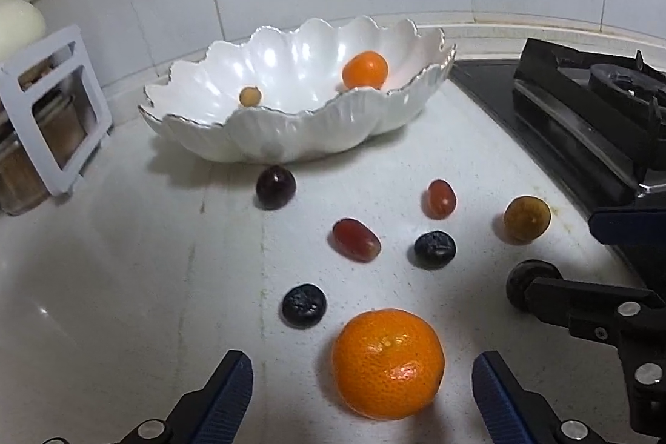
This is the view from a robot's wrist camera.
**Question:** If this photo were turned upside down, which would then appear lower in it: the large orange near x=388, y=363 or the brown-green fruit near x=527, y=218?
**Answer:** The brown-green fruit

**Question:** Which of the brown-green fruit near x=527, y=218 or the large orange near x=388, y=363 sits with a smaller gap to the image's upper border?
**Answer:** The brown-green fruit

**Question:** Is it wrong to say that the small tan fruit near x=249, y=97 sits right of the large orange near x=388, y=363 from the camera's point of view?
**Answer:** Yes

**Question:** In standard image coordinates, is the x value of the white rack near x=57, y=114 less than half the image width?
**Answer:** Yes

